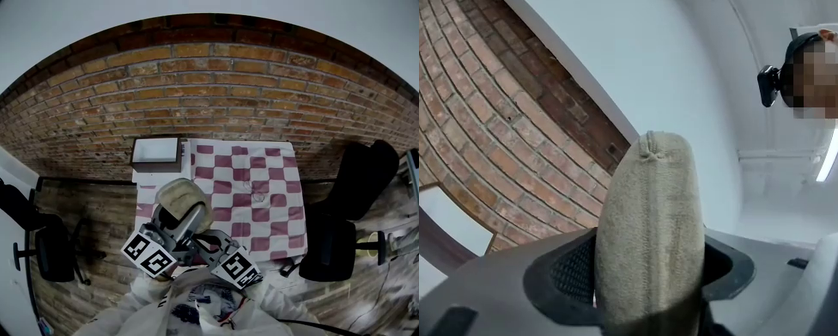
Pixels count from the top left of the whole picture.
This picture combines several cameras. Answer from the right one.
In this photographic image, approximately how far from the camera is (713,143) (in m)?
0.880

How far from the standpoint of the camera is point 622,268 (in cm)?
6.8

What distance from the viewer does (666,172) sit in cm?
8.1

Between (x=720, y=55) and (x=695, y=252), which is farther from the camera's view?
(x=720, y=55)

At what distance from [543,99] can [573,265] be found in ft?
1.632

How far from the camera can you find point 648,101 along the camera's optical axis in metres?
0.460

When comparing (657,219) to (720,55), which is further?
(720,55)

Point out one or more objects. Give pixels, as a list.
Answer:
- glasses case (651,234)

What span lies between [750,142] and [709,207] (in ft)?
4.391

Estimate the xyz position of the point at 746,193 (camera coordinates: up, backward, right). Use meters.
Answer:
(-0.593, -2.195, 2.596)

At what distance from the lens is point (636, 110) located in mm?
434

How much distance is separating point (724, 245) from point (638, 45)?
65.9 centimetres

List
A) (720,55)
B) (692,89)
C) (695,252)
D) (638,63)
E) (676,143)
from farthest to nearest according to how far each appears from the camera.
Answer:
(720,55), (692,89), (638,63), (676,143), (695,252)

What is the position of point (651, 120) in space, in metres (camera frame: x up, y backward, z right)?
(0.186, -0.475, 0.086)

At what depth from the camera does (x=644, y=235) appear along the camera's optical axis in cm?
7.1

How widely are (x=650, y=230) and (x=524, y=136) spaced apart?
467 millimetres

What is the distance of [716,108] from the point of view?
93.1cm

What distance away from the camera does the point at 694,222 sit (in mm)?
69
